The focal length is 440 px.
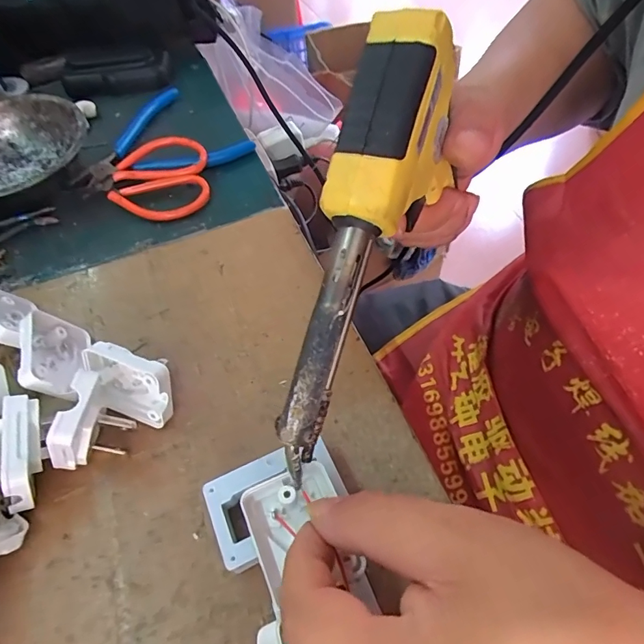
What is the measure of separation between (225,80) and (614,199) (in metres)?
0.489

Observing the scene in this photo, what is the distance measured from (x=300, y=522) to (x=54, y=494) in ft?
0.426

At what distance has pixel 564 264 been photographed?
233mm

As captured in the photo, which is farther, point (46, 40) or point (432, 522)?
point (46, 40)

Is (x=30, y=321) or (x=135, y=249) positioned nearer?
(x=30, y=321)

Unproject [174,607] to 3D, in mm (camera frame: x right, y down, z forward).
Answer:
(-65, 125, 193)

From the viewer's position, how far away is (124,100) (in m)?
0.452

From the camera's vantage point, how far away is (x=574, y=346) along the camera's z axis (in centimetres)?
22.6

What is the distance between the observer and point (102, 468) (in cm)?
22.9

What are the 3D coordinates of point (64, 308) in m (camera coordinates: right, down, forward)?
(-0.171, -0.009, 0.293)

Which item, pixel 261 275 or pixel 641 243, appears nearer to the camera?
pixel 641 243

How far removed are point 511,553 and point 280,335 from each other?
0.573 ft

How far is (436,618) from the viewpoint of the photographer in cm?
12.0

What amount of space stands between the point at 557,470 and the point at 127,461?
24.1 cm

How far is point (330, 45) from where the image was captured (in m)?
1.237

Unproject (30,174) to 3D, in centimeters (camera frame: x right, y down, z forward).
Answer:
(-22.8, -11.6, 34.5)

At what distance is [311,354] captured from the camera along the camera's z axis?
163mm

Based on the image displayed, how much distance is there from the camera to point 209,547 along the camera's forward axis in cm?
20.7

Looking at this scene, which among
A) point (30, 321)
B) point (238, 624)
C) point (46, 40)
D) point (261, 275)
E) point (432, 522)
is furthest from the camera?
point (46, 40)

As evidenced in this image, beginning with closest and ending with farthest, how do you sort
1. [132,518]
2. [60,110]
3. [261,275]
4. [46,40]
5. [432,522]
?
[432,522] < [132,518] < [261,275] < [60,110] < [46,40]

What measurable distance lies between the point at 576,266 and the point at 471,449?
0.152 meters

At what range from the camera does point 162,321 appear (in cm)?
28.3

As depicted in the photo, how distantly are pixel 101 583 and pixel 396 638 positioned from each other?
149 millimetres
